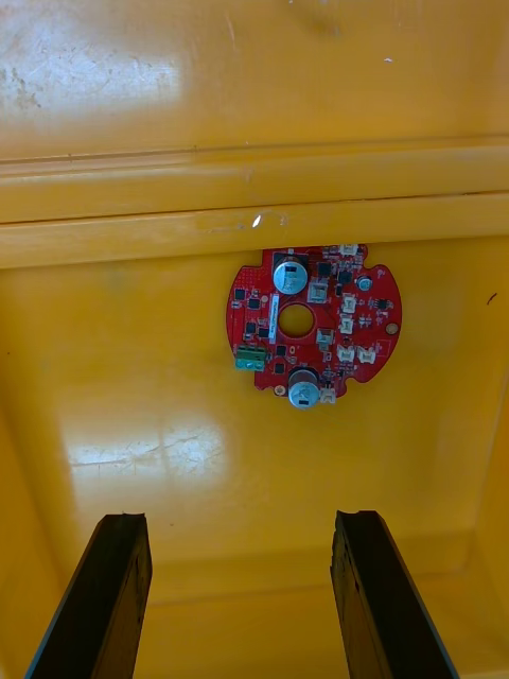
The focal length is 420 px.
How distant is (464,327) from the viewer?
23.7cm

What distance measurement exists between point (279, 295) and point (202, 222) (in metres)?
0.084

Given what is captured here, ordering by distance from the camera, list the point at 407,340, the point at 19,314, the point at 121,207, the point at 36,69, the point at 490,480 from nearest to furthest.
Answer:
the point at 121,207
the point at 36,69
the point at 19,314
the point at 407,340
the point at 490,480

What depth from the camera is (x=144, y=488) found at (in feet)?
0.867

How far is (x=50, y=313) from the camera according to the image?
0.218 metres

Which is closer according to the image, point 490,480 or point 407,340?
point 407,340

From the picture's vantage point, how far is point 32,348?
22.5cm

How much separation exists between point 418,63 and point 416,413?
188 millimetres

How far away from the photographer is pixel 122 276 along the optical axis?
21.4 centimetres

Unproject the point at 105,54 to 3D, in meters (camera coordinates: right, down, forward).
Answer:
(-0.060, -0.118, 0.177)

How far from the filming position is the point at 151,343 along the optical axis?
0.228 m

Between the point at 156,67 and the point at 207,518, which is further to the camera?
the point at 207,518

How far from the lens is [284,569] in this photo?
0.980 feet

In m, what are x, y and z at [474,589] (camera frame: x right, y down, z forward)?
(0.167, 0.189, 0.299)

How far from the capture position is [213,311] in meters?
0.224

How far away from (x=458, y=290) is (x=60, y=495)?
0.269 meters

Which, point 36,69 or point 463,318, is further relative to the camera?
point 463,318

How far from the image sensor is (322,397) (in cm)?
23.1

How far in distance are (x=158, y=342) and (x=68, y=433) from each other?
3.19 inches

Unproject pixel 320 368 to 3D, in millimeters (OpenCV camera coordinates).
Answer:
(42, 22, 232)

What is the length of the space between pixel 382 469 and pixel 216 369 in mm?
131

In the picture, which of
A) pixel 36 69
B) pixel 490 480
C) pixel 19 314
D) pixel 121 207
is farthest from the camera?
pixel 490 480

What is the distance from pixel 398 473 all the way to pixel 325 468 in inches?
1.98
